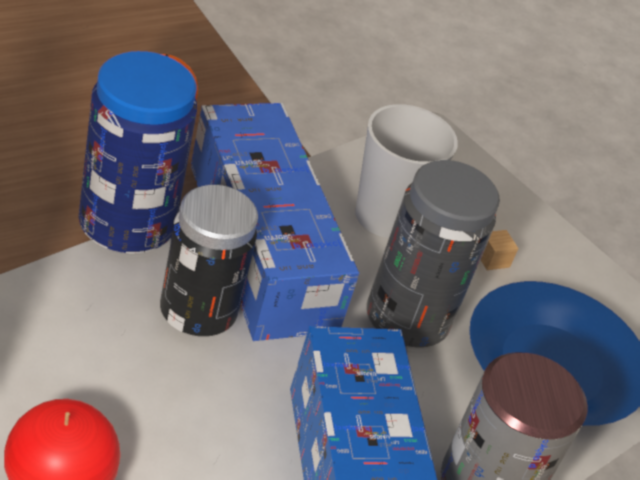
Q: the depth at the cube near x=499, y=251?
A: About 106.7 centimeters.
Q: I want to know how far the plate near x=564, y=340 is from the camera.
A: About 103.3 centimeters.
Q: Depth reading at the box near x=290, y=223?
A: About 96.6 centimeters.
